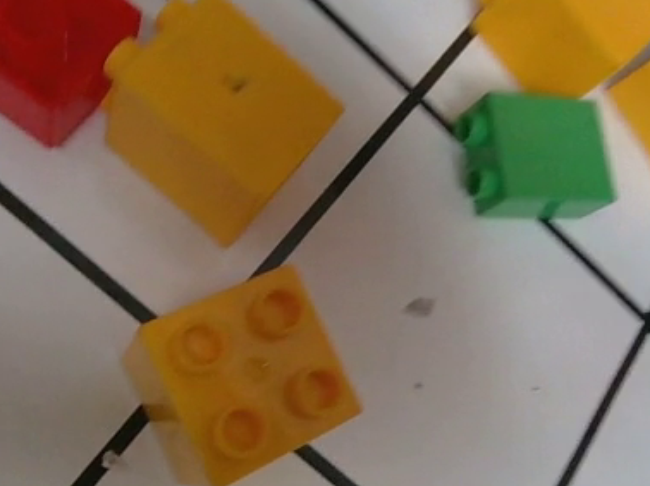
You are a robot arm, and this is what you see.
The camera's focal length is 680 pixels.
With only rightward moves allowed in the camera's view, which of the small green brick at pixel (533, 148) or the red lego at pixel (18, 23) should be moved to close the gap between them? Format: JSON
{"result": "the red lego"}
If a card slides sideways across the lens and the yellow brick at pixel (239, 380) is still visible after the red lego at pixel (18, 23) is hidden, which side did the card come from, right or left? Format: JSON
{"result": "left"}
If the yellow brick at pixel (239, 380) and the small green brick at pixel (533, 148) exchange spots in this image, where does the yellow brick at pixel (239, 380) sit relative to the small green brick at pixel (533, 148), left or right? Format: JSON
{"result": "right"}
Which is safer from a crop that removes the bottom part of the photo, the yellow brick at pixel (239, 380) or the small green brick at pixel (533, 148)? Format: JSON
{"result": "the small green brick"}
Sweeping upward from the bottom border of the picture, would the small green brick at pixel (533, 148) be reached after the red lego at pixel (18, 23)? Format: JSON
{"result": "no"}
